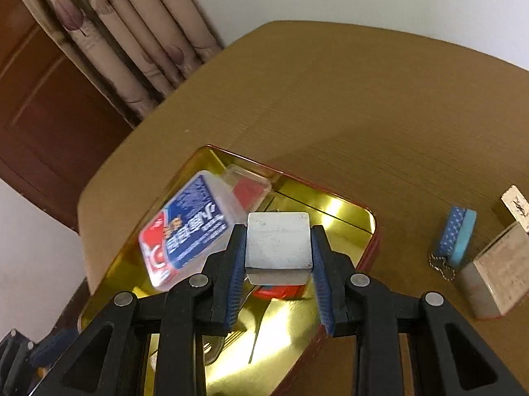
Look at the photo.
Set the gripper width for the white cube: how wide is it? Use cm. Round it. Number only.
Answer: 3
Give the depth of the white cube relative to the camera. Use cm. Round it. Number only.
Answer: 10
